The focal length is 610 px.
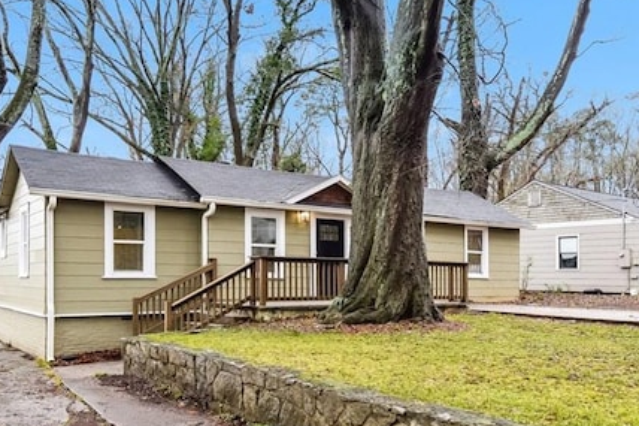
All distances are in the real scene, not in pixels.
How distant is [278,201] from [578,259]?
13.3 meters

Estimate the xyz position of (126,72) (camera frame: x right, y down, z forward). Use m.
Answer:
(-7.15, -5.19, 22.05)

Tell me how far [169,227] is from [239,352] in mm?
5214

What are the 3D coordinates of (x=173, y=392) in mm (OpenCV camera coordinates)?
(-1579, 1934, 6669)

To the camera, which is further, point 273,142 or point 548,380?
point 273,142

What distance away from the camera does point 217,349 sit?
6.67m

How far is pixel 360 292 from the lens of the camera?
906 cm

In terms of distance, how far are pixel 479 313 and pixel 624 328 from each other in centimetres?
332

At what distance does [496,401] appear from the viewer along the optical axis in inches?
163

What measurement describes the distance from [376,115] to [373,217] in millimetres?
1522

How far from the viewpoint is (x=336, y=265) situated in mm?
11950

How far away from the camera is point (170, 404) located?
21.0 ft

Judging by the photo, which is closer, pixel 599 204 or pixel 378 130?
pixel 378 130

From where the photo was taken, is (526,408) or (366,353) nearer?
(526,408)

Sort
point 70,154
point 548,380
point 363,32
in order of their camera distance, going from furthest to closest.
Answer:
point 70,154 → point 363,32 → point 548,380

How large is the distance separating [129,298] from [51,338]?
4.76 feet

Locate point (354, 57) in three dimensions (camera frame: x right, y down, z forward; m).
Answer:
(0.55, -2.46, 9.49)

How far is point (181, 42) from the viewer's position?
22173 millimetres

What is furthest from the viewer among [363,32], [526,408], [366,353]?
[363,32]

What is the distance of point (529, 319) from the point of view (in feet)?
36.4

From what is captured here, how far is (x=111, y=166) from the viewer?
11683 mm

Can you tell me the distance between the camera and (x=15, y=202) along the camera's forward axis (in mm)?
11639

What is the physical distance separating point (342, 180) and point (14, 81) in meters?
12.5
